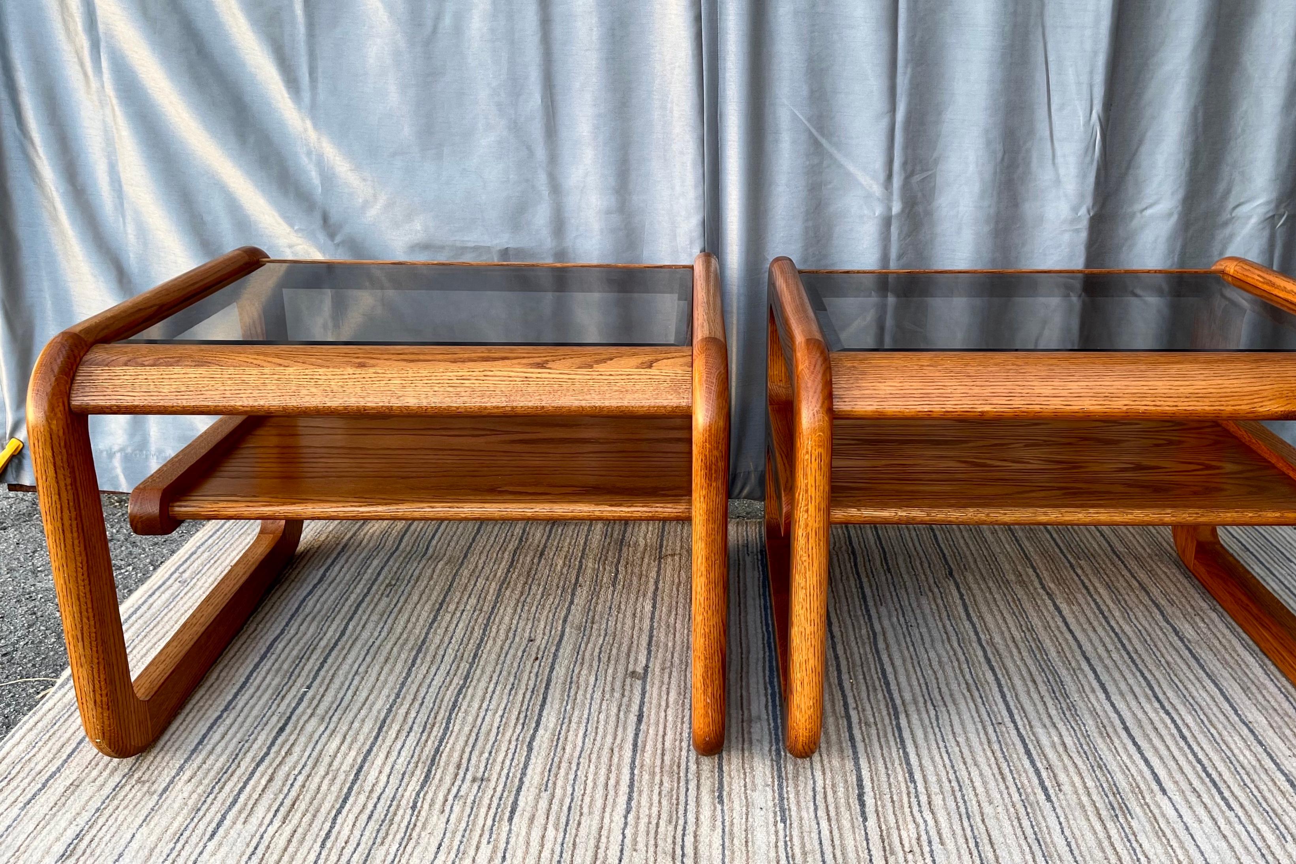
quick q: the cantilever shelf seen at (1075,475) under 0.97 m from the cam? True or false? False.
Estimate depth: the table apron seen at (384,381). 1.32 m.
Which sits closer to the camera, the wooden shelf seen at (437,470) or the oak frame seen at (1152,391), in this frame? The oak frame.
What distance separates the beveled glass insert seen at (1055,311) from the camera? 1.53 m.
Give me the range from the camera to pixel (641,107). 1.84 m.
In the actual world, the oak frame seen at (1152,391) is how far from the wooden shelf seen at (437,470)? 0.74 m.
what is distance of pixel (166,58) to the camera 1.79 m.
